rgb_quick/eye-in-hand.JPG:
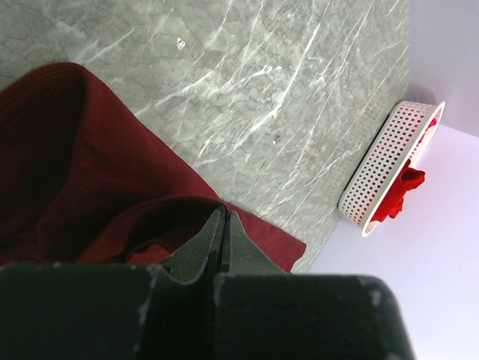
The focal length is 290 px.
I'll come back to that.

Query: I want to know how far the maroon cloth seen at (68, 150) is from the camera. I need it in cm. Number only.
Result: 16.3
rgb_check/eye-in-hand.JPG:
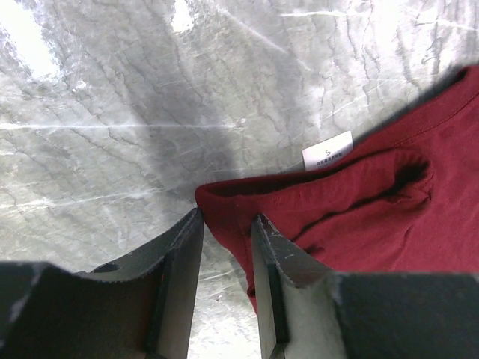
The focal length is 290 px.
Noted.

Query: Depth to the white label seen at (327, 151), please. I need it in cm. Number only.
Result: 16.6
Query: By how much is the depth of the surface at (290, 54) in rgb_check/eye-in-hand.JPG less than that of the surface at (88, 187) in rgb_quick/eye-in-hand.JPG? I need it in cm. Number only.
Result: 4.4
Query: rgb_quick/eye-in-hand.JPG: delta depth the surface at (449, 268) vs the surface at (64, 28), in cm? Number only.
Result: 60.6
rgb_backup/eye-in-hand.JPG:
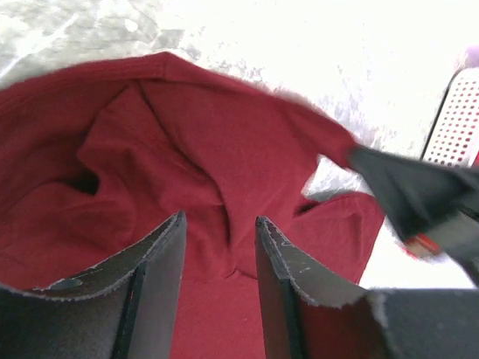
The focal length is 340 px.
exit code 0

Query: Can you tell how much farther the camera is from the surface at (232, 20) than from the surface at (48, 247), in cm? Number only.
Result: 5.6
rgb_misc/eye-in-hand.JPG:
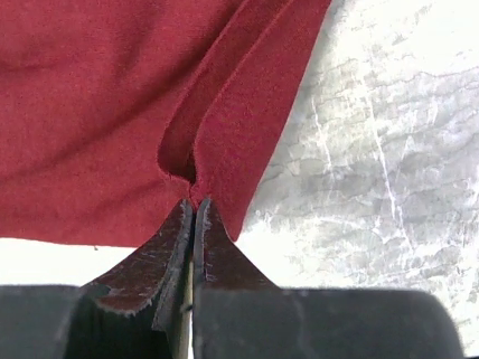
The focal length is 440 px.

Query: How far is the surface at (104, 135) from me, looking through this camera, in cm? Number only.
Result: 19.7
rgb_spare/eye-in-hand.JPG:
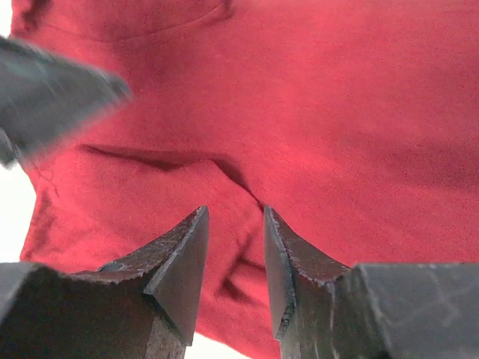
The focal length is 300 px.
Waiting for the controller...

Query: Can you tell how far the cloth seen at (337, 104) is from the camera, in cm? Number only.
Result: 19.7
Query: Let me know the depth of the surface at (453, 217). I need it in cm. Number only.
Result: 18.8
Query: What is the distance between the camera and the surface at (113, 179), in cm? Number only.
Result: 30.2
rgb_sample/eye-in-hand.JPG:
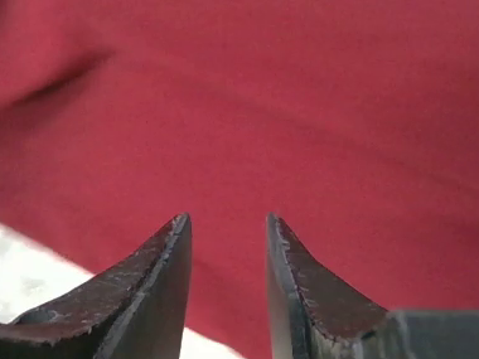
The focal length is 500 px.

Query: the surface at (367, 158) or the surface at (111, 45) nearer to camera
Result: surface at (367, 158)
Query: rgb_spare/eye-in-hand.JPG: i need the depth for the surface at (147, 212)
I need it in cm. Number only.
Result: 29.7
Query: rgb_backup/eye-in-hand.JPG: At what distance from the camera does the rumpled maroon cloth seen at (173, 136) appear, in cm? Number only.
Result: 24.3
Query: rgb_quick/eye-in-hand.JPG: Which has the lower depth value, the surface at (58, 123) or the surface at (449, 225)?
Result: surface at (58, 123)
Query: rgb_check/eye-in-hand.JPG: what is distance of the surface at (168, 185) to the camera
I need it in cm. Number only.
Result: 14.8
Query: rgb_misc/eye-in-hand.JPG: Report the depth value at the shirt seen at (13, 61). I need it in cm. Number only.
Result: 18.4
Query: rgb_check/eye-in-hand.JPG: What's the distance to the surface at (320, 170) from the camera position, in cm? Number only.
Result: 16.8
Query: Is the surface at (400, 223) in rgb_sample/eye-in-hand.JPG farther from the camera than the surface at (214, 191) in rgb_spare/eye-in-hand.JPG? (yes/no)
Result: no
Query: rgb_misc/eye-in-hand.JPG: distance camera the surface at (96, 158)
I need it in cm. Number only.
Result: 20.1
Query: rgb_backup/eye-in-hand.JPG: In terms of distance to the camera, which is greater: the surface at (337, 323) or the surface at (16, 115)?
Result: surface at (16, 115)
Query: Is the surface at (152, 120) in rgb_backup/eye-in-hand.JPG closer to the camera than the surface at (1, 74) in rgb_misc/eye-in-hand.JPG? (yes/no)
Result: no
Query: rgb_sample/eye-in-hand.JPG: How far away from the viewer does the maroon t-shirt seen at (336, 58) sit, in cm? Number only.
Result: 22.2
